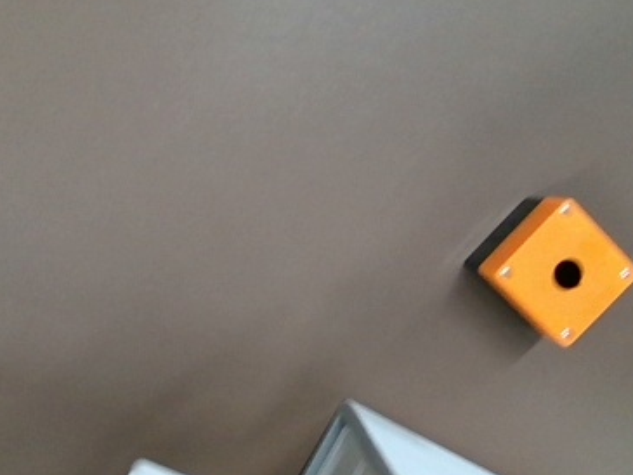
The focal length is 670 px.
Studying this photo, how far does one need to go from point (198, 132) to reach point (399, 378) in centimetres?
24.1

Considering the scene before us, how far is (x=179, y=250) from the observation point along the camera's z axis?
0.492 metres

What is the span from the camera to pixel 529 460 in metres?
0.544

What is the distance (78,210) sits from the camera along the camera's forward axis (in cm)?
48.0

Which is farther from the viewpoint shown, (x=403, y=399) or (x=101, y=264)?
(x=403, y=399)

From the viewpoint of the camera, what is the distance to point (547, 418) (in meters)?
0.543

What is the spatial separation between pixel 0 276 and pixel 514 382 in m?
0.402

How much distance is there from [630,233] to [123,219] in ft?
1.269

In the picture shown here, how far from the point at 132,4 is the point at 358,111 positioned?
17.4 cm

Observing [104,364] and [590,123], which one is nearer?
[104,364]

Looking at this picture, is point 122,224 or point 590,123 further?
point 590,123

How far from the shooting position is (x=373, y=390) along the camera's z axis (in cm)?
52.1

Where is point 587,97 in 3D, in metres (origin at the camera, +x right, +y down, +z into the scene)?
(0.200, -0.102, 0.522)

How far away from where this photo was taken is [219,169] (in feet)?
1.611

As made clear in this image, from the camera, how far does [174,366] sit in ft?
1.638

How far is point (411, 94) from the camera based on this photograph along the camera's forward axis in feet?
1.655

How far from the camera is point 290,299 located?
1.662 ft

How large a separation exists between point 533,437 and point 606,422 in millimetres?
62

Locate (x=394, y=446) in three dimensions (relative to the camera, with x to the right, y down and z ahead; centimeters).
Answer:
(5.2, 14.0, 44.1)

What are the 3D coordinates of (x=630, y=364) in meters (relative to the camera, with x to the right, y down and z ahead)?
(0.253, 0.104, 0.548)

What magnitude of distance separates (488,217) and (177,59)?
256 mm
